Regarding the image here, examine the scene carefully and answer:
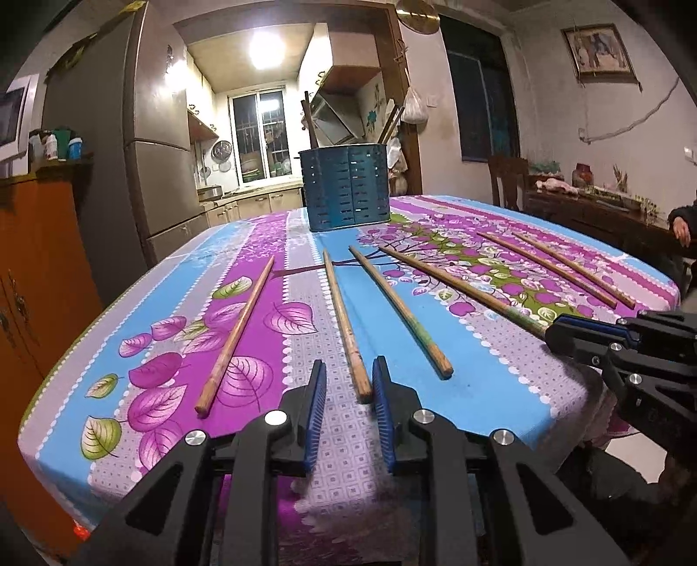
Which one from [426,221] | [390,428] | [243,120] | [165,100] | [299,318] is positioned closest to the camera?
[390,428]

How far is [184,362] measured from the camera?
0.16 metres

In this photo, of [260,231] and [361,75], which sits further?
[361,75]

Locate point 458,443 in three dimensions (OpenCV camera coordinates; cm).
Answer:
(3.2, 4.2, 6.4)

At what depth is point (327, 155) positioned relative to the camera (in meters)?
0.39

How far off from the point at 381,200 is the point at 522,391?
0.40m

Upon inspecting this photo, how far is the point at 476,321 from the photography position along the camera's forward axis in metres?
0.17

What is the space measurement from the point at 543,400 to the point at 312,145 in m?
0.44

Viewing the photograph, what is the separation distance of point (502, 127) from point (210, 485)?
2626 millimetres

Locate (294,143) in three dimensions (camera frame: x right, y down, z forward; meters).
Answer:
(-0.739, -2.117, 3.245)

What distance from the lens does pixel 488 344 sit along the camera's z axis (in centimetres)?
14.4

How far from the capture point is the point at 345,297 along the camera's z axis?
21.8cm

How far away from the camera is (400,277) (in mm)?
245

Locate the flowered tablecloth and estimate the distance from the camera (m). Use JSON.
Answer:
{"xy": [243, 348], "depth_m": 0.168}

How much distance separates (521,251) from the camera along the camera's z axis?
10.65 inches

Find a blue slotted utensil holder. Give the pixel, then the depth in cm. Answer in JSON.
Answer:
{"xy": [348, 186], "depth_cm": 42.3}

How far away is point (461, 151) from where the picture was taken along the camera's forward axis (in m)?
1.60

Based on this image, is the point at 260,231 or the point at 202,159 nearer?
the point at 260,231

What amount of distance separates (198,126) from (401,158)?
2136 mm
